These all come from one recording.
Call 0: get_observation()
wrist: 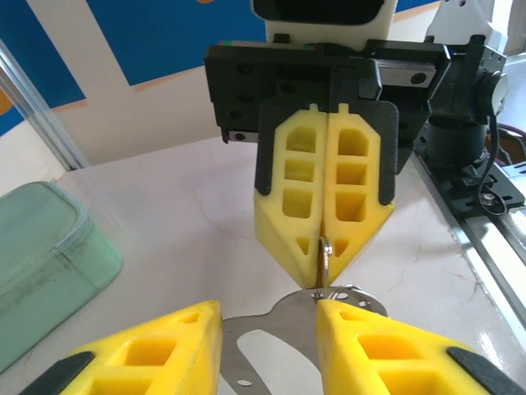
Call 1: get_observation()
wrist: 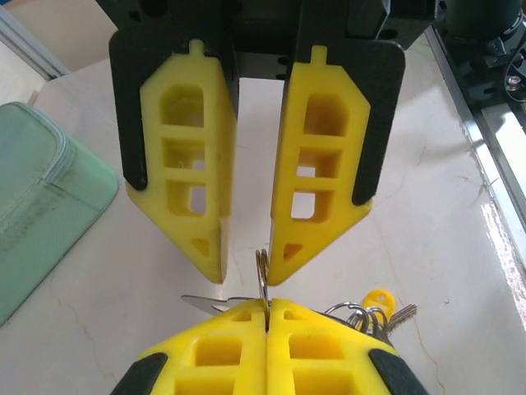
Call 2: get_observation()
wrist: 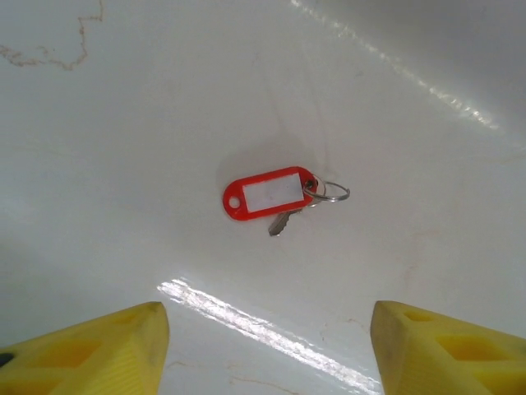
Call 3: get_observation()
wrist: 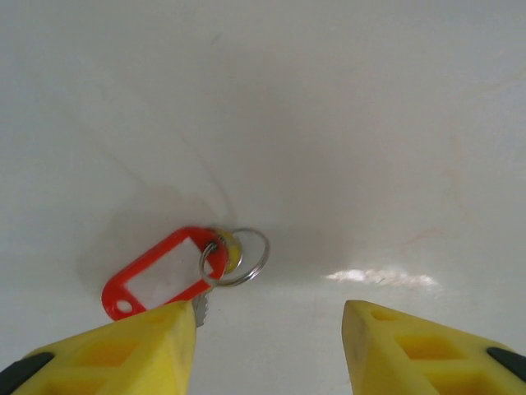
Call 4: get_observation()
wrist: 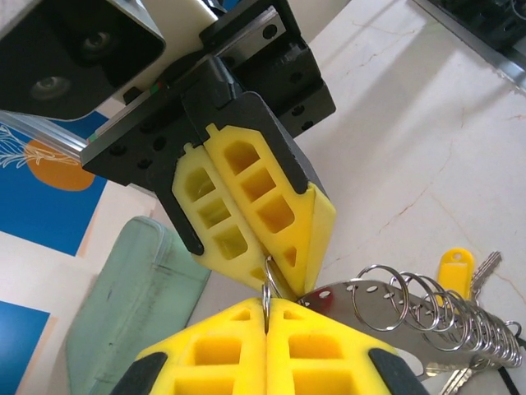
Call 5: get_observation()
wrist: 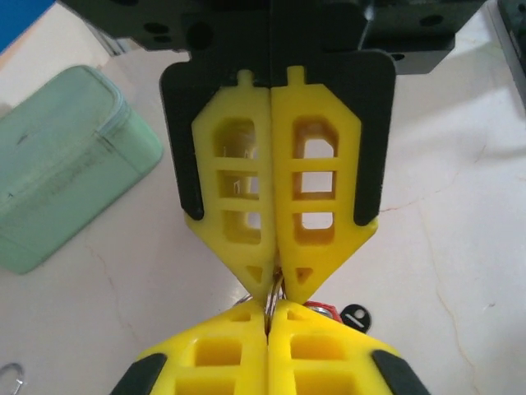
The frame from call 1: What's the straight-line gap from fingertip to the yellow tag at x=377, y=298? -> I estimate 18.2 centimetres.
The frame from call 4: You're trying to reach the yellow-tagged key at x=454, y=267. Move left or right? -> Right for the yellow-tagged key at x=454, y=267.
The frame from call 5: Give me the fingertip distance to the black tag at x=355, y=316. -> Approximately 16.7 centimetres.
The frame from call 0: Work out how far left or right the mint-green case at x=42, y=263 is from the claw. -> About 24.4 centimetres to the left.
